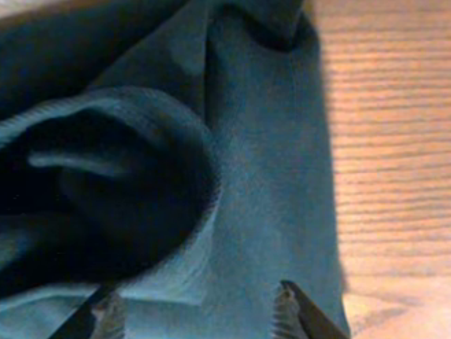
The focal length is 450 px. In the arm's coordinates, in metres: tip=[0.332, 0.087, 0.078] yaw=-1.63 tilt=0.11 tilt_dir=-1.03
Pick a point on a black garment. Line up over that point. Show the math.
Black garment: at (62, 154)
Where the gripper would land: (181, 189)
Error right in the image ≈ -0.040 m
Error up in the image ≈ 0.013 m
Image right, in the arm's axes = (cos(yaw), sin(yaw)) = (cos(-1.63), sin(-1.63)) = (-0.059, -0.998)
Image up, in the arm's axes = (-sin(yaw), cos(yaw)) = (0.998, -0.059)
Move = error right · image right + error up · image up = -0.040 · (-0.059, -0.998) + 0.013 · (0.998, -0.059) = (0.015, 0.039) m
Goal = tip + move = (0.332, 0.087) + (0.015, 0.039) = (0.347, 0.126) m
Length of the move = √(0.015² + 0.039²) = 0.042 m
Lined up before moving (within 0.02 m)? 0.042 ≥ 0.02, so no
